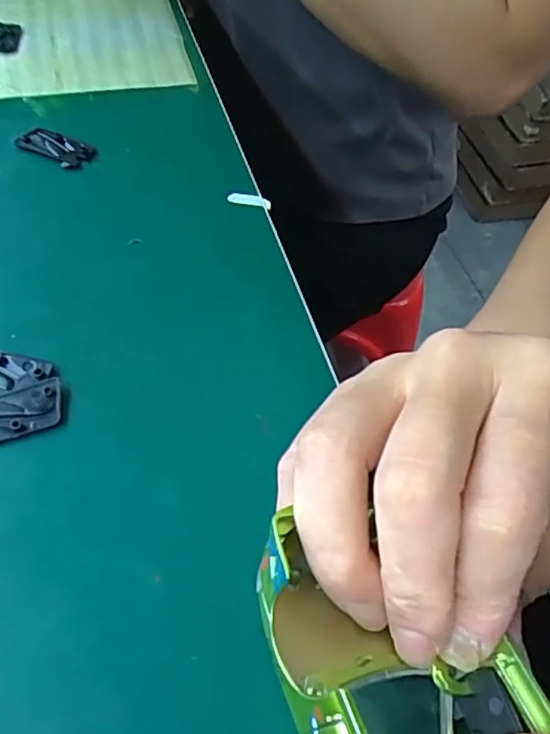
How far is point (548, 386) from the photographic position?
0.465ft

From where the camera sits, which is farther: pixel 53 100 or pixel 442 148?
pixel 442 148

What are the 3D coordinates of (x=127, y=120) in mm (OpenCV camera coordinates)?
(-73, -122, 291)

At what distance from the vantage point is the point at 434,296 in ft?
4.069

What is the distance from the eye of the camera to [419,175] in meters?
0.510

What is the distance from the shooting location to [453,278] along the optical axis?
127.5cm

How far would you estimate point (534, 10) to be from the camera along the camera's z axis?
328mm

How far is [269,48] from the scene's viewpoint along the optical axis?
0.451m

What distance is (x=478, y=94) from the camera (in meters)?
0.359

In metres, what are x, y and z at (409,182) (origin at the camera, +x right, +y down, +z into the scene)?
(0.115, -0.158, 0.514)

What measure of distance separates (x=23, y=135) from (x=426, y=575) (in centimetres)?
25.6

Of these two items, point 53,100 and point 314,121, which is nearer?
point 53,100

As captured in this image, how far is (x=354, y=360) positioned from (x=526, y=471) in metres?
0.608

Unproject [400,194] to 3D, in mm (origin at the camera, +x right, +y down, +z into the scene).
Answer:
(109, -149, 515)

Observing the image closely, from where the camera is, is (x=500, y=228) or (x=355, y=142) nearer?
(x=355, y=142)

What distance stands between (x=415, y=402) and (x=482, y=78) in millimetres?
286

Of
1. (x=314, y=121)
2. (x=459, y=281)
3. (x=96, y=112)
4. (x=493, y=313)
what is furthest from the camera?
(x=459, y=281)

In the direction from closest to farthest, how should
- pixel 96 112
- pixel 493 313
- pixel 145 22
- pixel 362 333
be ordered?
pixel 493 313
pixel 96 112
pixel 145 22
pixel 362 333

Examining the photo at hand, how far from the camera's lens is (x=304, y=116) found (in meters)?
0.473

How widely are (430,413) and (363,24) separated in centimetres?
28.6

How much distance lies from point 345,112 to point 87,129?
24.9 cm

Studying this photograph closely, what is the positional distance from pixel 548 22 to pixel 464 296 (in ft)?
3.173

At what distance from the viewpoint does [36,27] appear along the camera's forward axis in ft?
1.079
